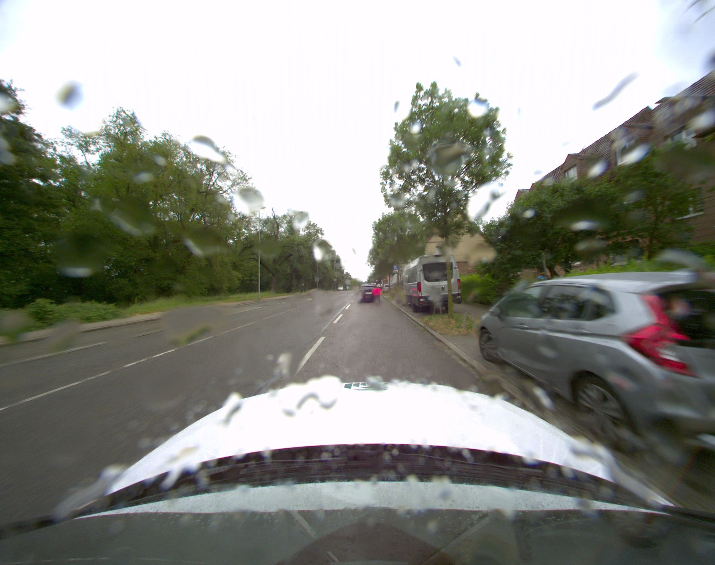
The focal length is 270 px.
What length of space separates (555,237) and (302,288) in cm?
5717

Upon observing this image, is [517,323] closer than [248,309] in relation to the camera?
Yes

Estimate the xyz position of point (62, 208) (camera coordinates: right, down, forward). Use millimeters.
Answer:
(-19794, -4714, 17657)

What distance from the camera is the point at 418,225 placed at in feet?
36.1

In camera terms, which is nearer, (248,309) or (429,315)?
(429,315)

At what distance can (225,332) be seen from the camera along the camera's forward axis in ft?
28.4

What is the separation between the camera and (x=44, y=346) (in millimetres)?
7863

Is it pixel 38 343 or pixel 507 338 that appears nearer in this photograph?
pixel 507 338

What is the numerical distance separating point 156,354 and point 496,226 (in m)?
12.9

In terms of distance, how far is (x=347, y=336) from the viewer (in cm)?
780

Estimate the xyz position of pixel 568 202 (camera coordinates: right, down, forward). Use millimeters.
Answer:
(8031, -2993, 10412)

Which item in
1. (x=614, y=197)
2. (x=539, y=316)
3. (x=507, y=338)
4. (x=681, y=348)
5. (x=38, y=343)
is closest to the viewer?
(x=681, y=348)

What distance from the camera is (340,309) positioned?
16.0m

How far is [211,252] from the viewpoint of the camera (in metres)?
29.4

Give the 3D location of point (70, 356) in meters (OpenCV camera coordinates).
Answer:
(-6.88, 1.75, 6.30)

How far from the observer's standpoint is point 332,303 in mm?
20313

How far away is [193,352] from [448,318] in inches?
300

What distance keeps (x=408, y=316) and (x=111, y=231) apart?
30229 millimetres

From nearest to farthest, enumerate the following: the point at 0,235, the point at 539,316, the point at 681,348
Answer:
the point at 681,348
the point at 539,316
the point at 0,235

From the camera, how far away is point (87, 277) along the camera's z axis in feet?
113

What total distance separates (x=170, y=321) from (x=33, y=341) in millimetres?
4361

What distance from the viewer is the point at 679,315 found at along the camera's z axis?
7.11 ft

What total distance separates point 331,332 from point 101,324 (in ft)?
37.9
